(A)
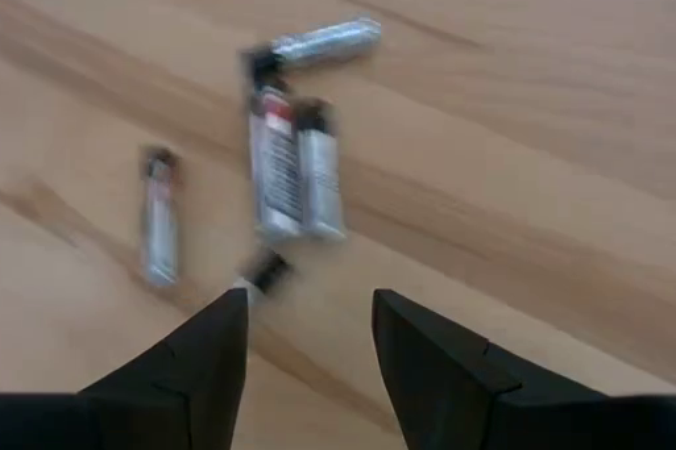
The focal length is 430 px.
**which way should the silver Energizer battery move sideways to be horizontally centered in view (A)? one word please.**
right

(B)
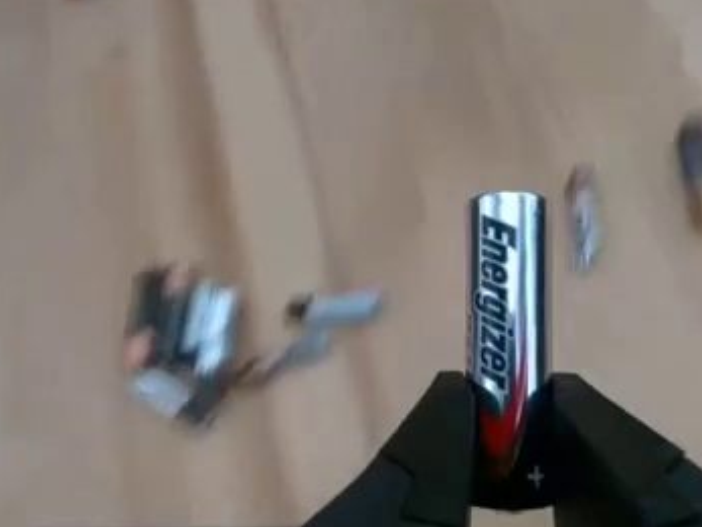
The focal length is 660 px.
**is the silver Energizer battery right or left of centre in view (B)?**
right

